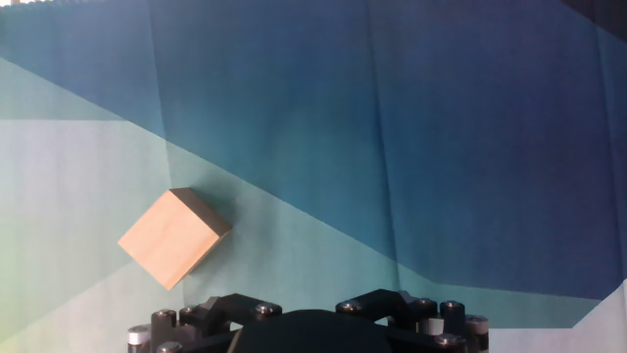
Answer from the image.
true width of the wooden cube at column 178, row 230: 71mm
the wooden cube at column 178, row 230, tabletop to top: 59mm
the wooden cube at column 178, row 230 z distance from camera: 357mm
